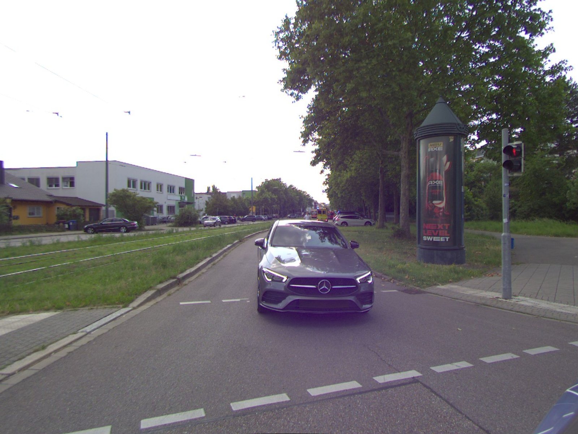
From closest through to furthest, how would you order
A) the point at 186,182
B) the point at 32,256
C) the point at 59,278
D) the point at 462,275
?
the point at 59,278 < the point at 462,275 < the point at 32,256 < the point at 186,182

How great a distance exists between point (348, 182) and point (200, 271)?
3254 cm

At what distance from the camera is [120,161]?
176 feet

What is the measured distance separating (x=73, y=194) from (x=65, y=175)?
10.1 ft

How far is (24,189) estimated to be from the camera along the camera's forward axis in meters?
42.8

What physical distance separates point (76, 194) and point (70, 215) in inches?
658

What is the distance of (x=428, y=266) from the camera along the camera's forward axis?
992 centimetres

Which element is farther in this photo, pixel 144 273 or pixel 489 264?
pixel 489 264

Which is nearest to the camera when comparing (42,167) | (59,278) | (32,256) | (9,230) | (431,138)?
(59,278)

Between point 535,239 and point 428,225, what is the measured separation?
522 inches

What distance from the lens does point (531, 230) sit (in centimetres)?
2529

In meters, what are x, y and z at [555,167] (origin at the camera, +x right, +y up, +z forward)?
(29.15, 5.19, 39.09)

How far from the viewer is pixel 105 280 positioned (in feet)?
25.2

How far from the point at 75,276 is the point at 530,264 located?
13.5 metres

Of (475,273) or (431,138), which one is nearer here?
(475,273)

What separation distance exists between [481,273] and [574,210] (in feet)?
96.2

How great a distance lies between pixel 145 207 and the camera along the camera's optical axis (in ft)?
133

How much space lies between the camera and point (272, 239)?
7.51m

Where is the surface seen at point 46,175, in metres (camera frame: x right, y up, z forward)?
(-36.47, 5.94, 53.95)

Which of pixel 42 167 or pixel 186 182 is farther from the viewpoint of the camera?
pixel 186 182

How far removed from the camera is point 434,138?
1152 centimetres

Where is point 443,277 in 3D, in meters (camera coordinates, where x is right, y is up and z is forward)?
(3.79, -1.44, 8.78)

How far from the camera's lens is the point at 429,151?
38.3ft
